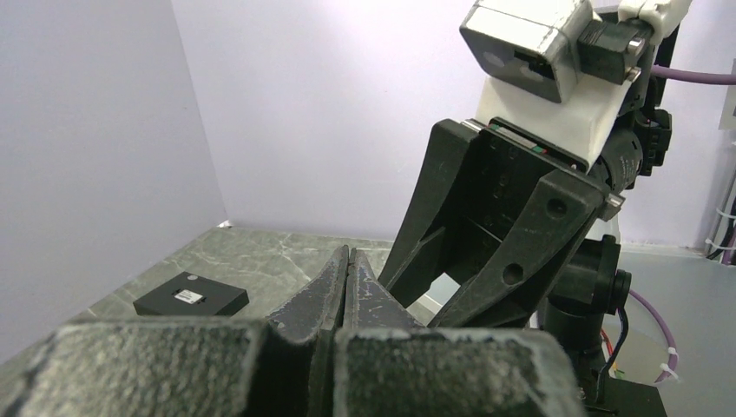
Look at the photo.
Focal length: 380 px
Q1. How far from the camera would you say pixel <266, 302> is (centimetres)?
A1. 61.2 cm from the camera.

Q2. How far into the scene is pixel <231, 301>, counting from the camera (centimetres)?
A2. It's 58.5 cm away.

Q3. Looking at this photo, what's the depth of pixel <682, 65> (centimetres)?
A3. It's roughly 54.8 cm from the lens.

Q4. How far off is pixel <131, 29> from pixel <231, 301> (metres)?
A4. I get 0.543 m.

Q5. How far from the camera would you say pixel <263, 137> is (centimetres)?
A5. Looks like 83.4 cm.

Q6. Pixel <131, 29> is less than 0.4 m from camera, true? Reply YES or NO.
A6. NO

